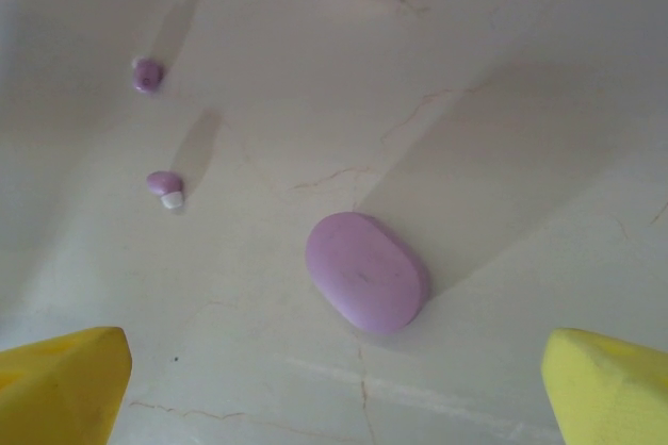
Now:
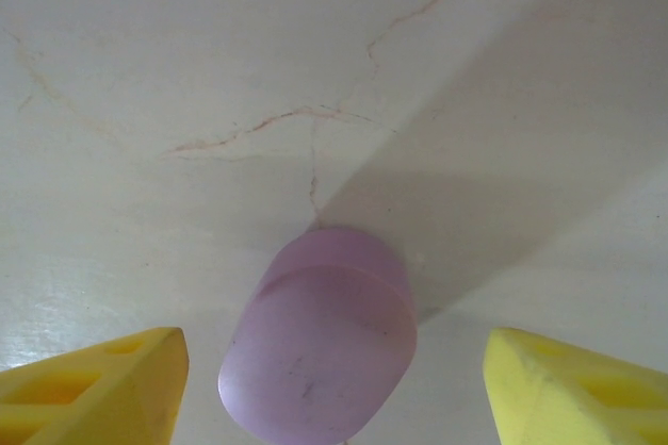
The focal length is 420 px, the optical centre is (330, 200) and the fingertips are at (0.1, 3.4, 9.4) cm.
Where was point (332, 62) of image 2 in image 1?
[365, 146]
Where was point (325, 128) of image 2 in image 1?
[361, 176]
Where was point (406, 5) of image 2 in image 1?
[398, 120]
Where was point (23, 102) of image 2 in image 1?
[238, 167]
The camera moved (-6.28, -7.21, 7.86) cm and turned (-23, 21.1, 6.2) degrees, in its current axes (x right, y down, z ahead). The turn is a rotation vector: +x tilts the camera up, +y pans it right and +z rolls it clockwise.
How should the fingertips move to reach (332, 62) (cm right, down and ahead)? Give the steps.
Match in image 1: (365, 146)
Lens distortion: small
Without the rotation = (365, 146) rotated by (23, -21.1, -6.2) degrees = (180, -50)
Disparity in x = 180 - 332 = -152 px
Pixels from centre = 180 - 330 = -150 px
Depth = (focal length × move right - pixels from centre × move ahead) / disparity = (420 × (-6.28) - (-150) × 7.86) / (-152) = (-2637.6 - (-1179)) / (-152) = -1458.6 / (-152) = 9.6 cm
Right of the camera = (x - centre x) × depth / focal length = (332 - 330) × 9.6 / 420 = 0.0 cm
Down from the camera = (y - centre y) × depth / focal length = (62 - 200) × 9.6 / 420 = -3.2 cm
Offset = (right, down, depth) - fingertips = (0.0, -3.2, 9.6) - (0.1, 3.4, 9.4) = (-0.1, -6.6, 0.2) cm
Between the fingers? no
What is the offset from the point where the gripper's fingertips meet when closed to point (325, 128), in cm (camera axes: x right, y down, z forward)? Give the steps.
Match in image 1: (361, 176)
Lens distortion: small
Without the rotation = (361, 176) rotated by (23, -21.1, -6.2) degrees = (181, -9)
Disparity in x = 181 - 325 = -144 px
Pixels from centre = 181 - 330 = -149 px
Depth = (focal length × move right - pixels from centre × move ahead) / disparity = (420 × (-6.28) - (-149) × 7.86) / (-144) = (-2637.6 - (-1171.14)) / (-144) = -1466.46 / (-144) = 10.2 cm
Right of the camera = (x - centre x) × depth / focal length = (325 - 330) × 10.2 / 420 = -0.1 cm
Down from the camera = (y - centre y) × depth / focal length = (128 - 200) × 10.2 / 420 = -1.7 cm
Offset = (right, down, depth) - fingertips = (-0.1, -1.7, 10.2) - (0.1, 3.4, 9.4) = (-0.2, -5.1, 0.8) cm
Between the fingers? no
